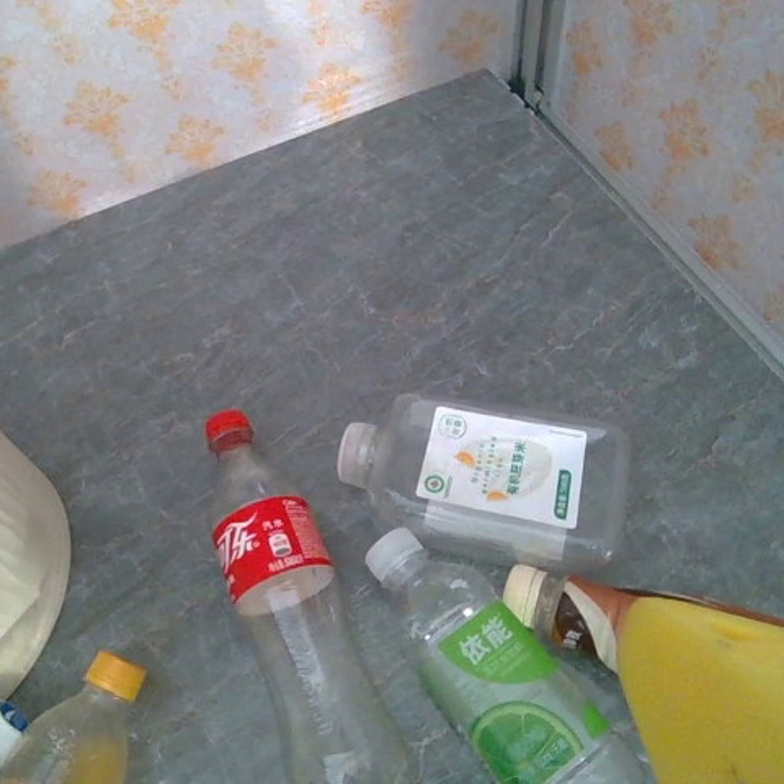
1. Across and up/down, how far is the bottle @ (340, 739) from where the TCP is pointing? Roughly is fine.
Right by 2cm, down by 22cm
2. Would moving the gripper 6cm in its pointing direction leave it still before the bottle @ (340, 739)? Write 1 for yes and 0 for no.
1
